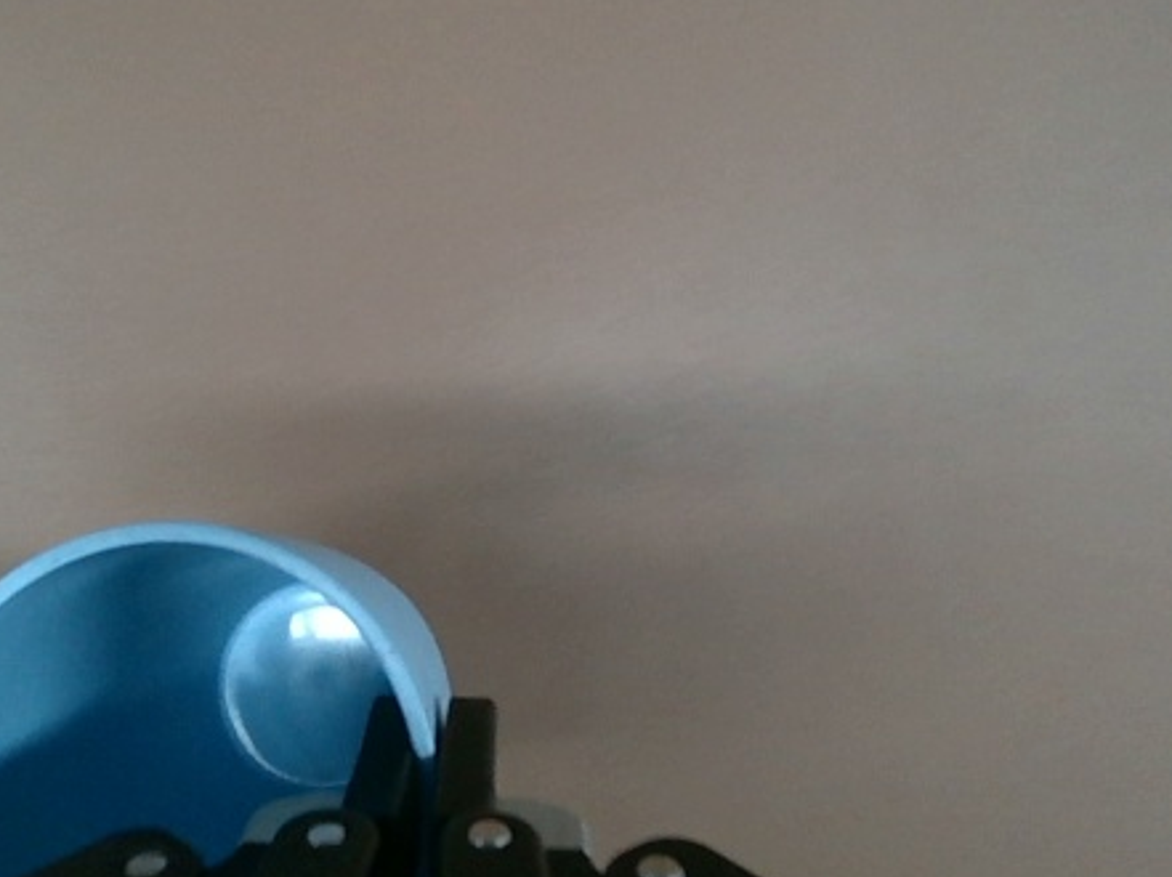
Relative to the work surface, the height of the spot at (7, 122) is 0.0 inches.
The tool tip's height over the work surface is 5.6 inches.
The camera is 11.9 inches above the work surface.
